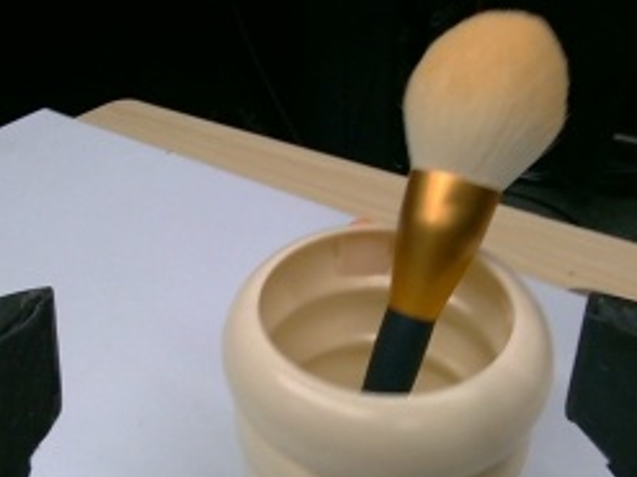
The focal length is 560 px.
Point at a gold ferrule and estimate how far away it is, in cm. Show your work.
Location: (450, 207)
Endpoints: (408, 316), (458, 175)
Size in the image = √((458 − 408)² + (316 − 175)²) = 150 px
Real size ≈ 4.7 cm
Depth = focal length × real size / size in the image = 560 × 4.7 / 150 = 17.5 cm
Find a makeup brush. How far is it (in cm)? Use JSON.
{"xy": [488, 88], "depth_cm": 16.5}
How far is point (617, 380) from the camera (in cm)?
8.0
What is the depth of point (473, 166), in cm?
17.2
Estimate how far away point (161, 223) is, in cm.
40.3
